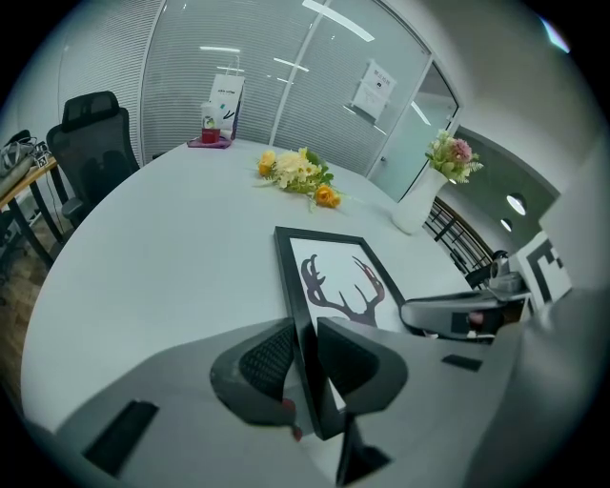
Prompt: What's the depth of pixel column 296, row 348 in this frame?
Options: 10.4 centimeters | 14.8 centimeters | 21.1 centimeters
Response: 10.4 centimeters

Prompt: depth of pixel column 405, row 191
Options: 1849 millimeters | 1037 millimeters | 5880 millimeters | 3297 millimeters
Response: 1849 millimeters

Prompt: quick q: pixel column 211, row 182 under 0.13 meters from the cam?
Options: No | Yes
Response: No

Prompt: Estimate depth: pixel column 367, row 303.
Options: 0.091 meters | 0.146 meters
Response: 0.146 meters

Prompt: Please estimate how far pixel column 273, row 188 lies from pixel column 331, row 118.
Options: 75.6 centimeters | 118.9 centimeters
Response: 118.9 centimeters

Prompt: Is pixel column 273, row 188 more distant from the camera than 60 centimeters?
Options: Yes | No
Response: No

